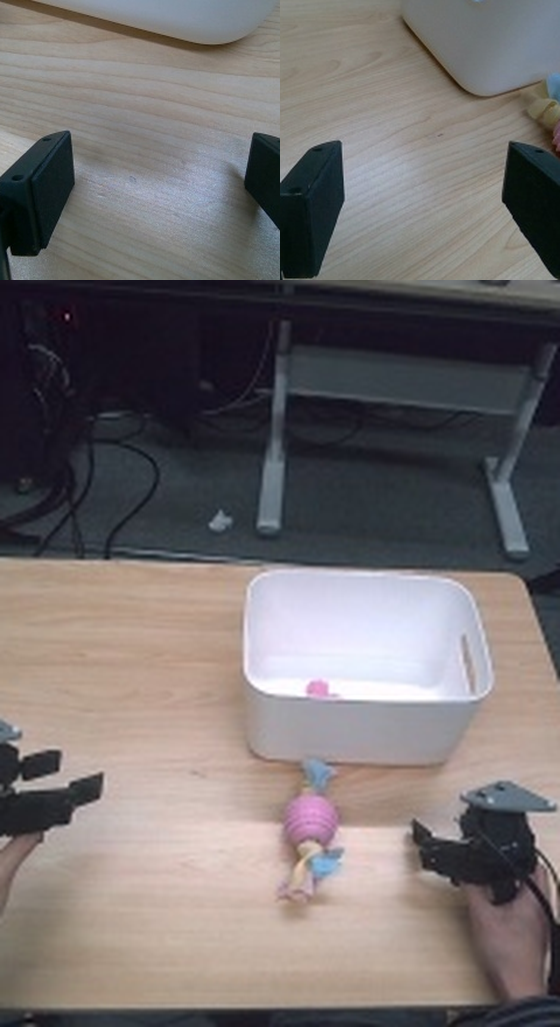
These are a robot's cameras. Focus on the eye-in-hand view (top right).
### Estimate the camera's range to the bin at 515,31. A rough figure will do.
25 cm

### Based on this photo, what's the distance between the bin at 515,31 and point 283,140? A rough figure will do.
20 cm

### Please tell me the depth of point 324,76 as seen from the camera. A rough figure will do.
27 cm

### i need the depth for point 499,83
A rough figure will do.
30 cm

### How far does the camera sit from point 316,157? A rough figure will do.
9 cm

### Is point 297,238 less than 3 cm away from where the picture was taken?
no

